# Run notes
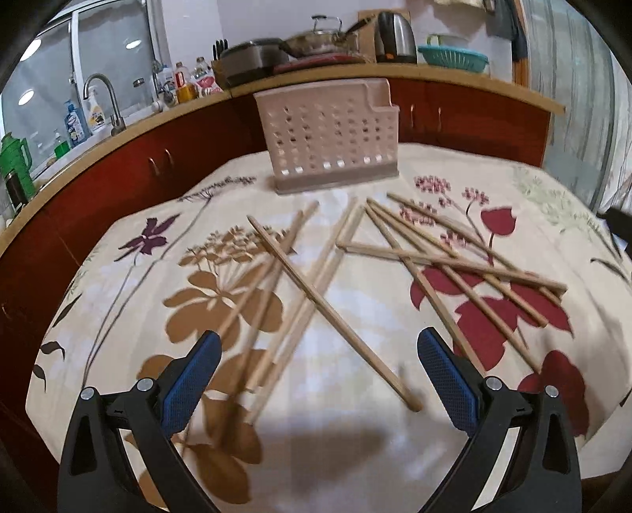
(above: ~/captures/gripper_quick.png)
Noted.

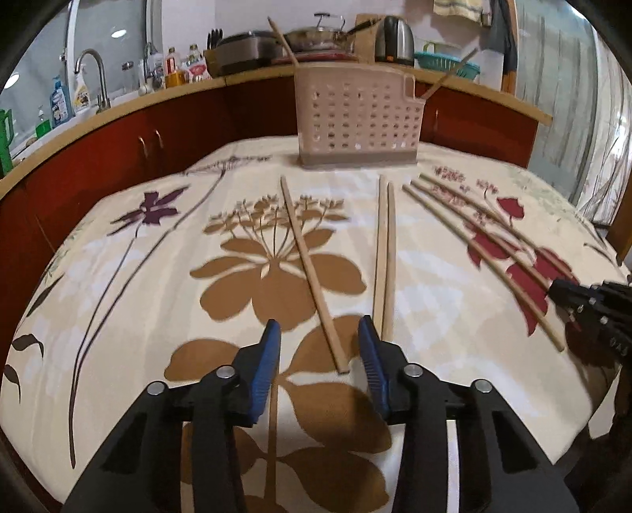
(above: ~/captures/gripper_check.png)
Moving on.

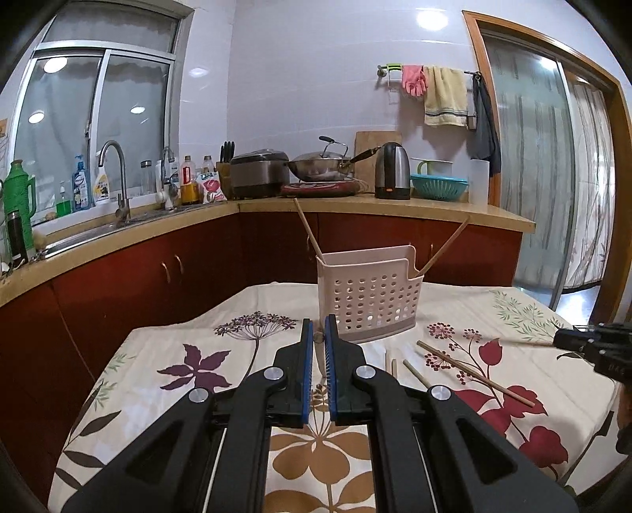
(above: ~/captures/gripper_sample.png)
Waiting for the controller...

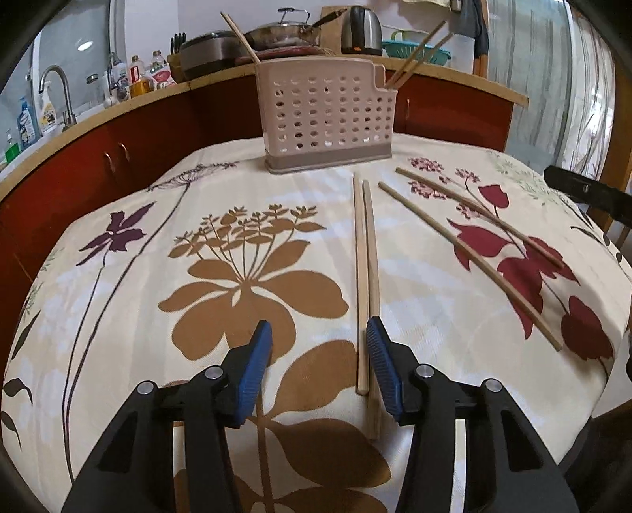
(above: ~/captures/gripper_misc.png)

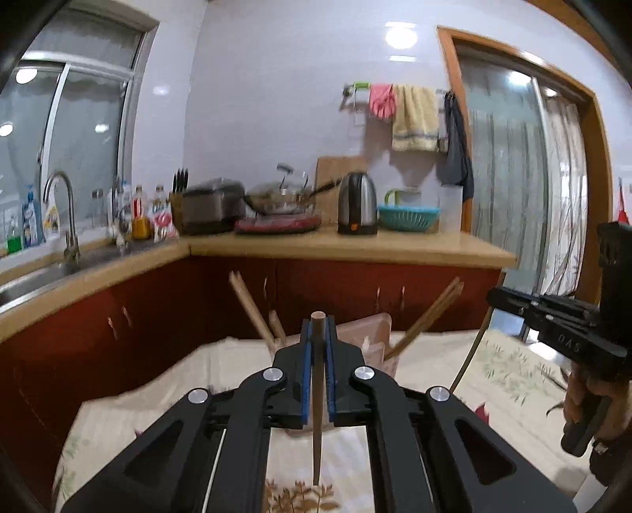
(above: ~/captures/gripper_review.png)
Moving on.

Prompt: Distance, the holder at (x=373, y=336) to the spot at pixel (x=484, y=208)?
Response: Approximately 140.9 cm

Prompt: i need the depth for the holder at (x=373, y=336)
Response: Approximately 36.7 cm

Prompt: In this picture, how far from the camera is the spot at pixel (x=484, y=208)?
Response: Approximately 125.8 cm

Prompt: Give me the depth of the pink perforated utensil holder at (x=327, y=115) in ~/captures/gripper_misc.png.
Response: Approximately 25.1 cm

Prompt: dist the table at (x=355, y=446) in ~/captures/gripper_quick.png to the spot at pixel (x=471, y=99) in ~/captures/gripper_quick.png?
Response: Approximately 73.1 cm

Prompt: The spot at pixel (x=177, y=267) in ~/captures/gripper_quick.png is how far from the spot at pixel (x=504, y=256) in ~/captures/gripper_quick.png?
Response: Approximately 36.0 cm

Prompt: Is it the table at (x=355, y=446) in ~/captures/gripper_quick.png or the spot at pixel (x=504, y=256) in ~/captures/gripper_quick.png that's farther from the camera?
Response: The spot at pixel (x=504, y=256) in ~/captures/gripper_quick.png

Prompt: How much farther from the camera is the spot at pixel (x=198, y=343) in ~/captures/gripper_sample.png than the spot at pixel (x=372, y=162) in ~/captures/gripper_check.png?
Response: 7.7 cm

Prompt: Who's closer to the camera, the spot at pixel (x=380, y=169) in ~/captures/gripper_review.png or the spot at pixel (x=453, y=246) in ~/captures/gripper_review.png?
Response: The spot at pixel (x=453, y=246) in ~/captures/gripper_review.png

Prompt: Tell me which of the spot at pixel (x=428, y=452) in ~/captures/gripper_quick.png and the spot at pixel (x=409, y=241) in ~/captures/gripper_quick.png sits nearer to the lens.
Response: The spot at pixel (x=428, y=452) in ~/captures/gripper_quick.png

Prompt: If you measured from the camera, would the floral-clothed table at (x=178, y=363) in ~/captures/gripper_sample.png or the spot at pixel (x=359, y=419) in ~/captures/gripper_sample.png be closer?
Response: The spot at pixel (x=359, y=419) in ~/captures/gripper_sample.png

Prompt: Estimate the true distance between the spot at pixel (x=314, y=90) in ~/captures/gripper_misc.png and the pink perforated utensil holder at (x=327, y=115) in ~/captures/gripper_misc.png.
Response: Approximately 3.6 cm

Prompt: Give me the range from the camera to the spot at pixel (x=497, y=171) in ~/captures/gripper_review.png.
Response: Approximately 116.9 cm

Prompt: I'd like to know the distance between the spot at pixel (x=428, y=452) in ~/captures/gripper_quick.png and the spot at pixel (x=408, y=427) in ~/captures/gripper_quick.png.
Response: Approximately 2.2 cm

